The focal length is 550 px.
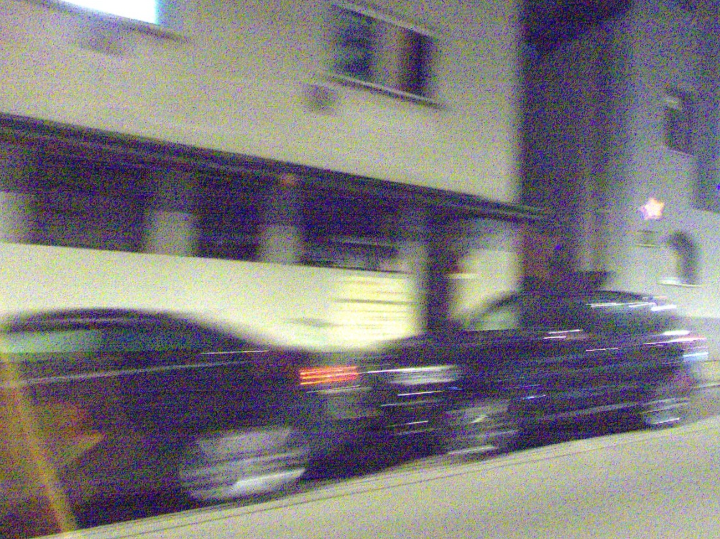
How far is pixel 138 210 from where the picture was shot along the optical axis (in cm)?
1336

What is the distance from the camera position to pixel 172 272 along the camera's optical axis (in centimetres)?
783

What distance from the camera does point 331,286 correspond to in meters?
8.74

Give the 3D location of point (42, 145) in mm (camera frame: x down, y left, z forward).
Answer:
(-1423, 3776, 7188)

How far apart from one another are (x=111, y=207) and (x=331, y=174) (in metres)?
7.21

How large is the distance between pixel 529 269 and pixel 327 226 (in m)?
6.02

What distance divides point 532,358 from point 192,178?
5249 millimetres

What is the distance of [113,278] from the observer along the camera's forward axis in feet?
24.8

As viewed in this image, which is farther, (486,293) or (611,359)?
(486,293)

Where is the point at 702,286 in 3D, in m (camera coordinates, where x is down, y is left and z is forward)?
(0.38, -8.51, 12.62)

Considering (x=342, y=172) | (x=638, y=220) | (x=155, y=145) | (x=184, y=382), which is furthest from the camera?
(x=638, y=220)

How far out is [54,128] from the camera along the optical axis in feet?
21.9

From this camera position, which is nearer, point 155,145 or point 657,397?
point 657,397

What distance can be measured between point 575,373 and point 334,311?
413 cm

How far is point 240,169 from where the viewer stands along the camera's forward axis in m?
7.55

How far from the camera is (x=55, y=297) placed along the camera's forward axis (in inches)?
286

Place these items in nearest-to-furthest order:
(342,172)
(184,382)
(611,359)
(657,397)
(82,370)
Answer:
(82,370)
(184,382)
(611,359)
(657,397)
(342,172)

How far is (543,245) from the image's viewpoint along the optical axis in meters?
13.9

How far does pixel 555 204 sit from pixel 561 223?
566 mm

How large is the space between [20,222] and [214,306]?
2434 mm

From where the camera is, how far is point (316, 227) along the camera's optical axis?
16417 mm

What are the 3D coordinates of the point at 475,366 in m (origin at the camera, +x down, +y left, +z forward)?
(0.91, -1.15, 5.26)
